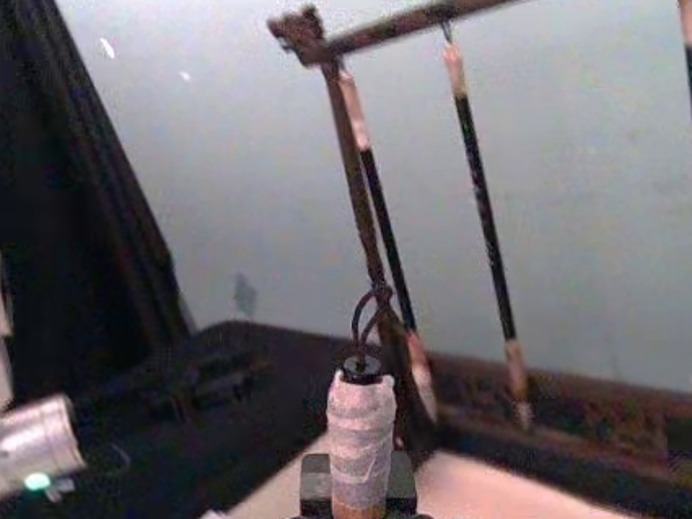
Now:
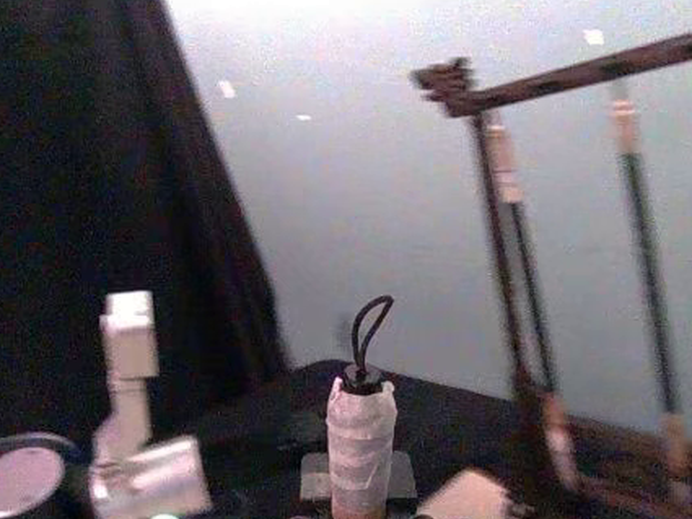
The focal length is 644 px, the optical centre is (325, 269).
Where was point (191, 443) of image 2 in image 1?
[61, 402]
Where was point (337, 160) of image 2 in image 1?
[220, 118]
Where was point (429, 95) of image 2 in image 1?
[285, 44]
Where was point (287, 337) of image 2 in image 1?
[186, 301]
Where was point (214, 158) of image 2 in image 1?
[99, 121]
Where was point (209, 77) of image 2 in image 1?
[87, 37]
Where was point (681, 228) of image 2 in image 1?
[532, 171]
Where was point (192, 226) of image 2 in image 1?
[80, 192]
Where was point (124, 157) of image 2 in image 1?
[0, 121]
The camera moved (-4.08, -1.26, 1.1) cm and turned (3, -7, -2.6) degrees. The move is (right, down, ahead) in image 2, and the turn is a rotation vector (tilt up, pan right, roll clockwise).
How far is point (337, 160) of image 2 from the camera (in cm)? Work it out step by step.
In image 1: (220, 118)
Lens distortion: small
With the camera's turn undone = (220, 118) rotated by (-3, 7, 2.6) degrees = (306, 152)
Disparity in x = 306 - 337 = -31 px
Pixels from centre = 306 - 325 = -19 px
Depth = (focal length * move right - pixels from centre * move ahead) / disparity = (644 * (-4.08) - (-19) * 1.1) / (-31) = (-2627.52 - (-20.9)) / (-31) = -2606.62 / (-31) = 84.1 cm
